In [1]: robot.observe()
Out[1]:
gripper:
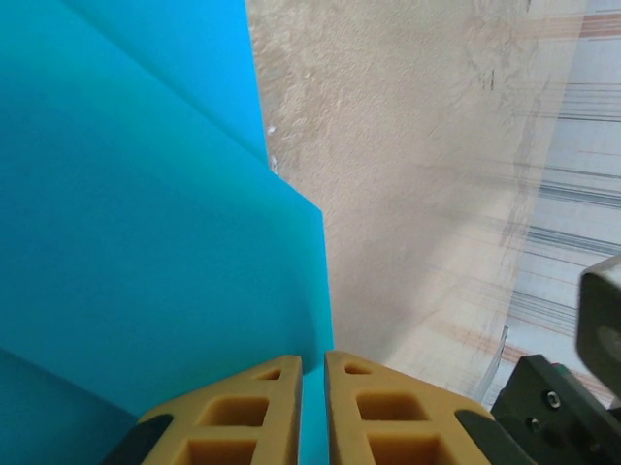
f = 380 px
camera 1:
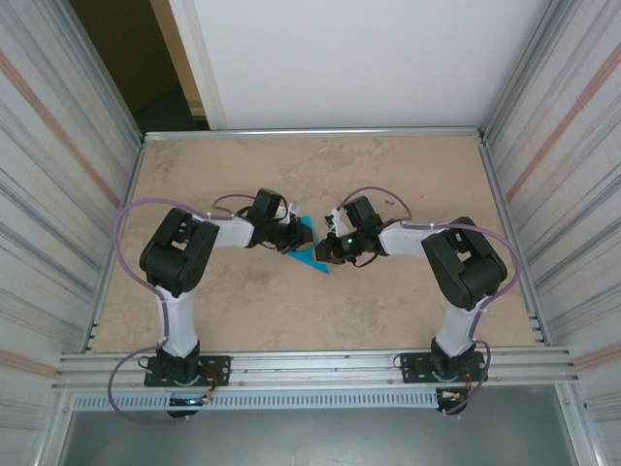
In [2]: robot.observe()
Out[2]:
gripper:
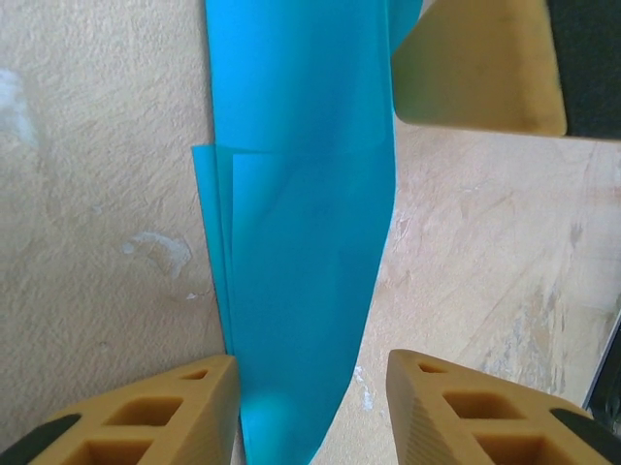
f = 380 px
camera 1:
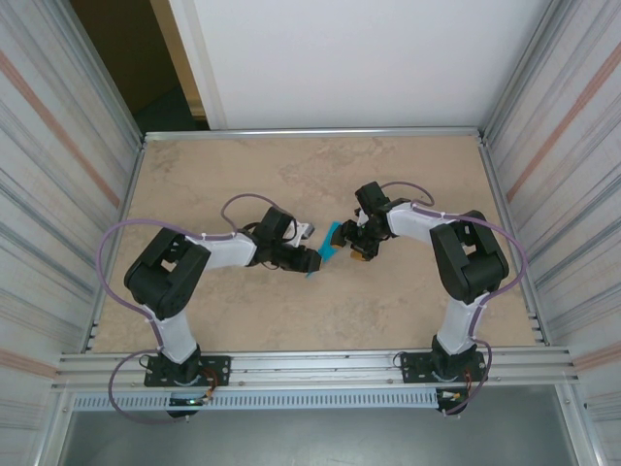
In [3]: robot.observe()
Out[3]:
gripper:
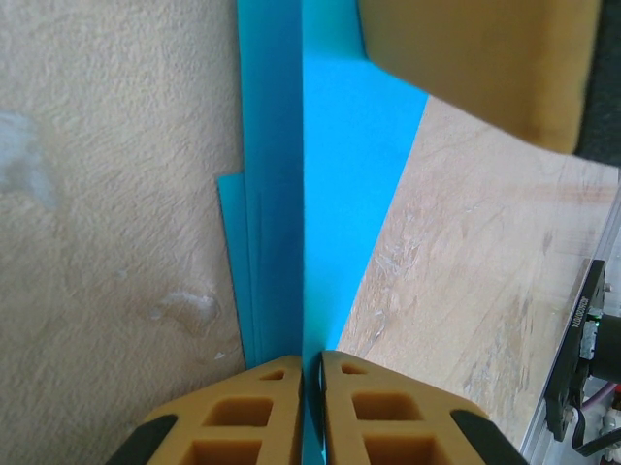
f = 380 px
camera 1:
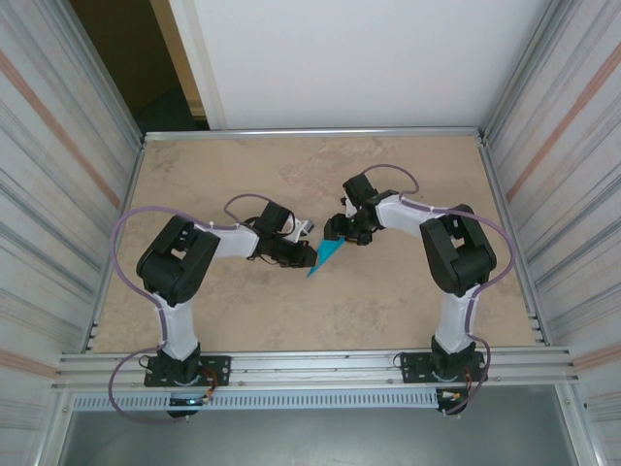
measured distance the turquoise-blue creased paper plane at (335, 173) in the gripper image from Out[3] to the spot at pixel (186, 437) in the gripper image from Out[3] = 6.1 cm.
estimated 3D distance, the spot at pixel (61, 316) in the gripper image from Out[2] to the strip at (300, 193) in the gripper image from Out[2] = 5.7 cm.
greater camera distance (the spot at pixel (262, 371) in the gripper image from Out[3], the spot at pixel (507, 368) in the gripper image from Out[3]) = The spot at pixel (507, 368) in the gripper image from Out[3].
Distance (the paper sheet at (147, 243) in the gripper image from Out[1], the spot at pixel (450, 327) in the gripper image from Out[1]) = 27.1 cm.
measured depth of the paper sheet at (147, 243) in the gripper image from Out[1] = 6.2 cm.
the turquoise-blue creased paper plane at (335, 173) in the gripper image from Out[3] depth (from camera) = 9.0 cm.
